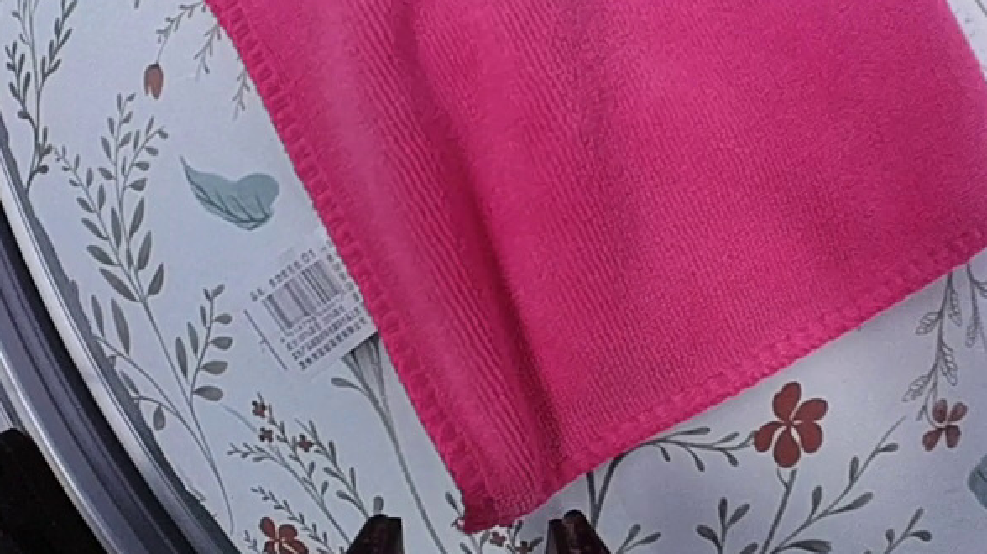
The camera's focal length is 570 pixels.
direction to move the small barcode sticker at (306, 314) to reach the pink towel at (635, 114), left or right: right
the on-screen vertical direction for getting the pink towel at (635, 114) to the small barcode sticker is down
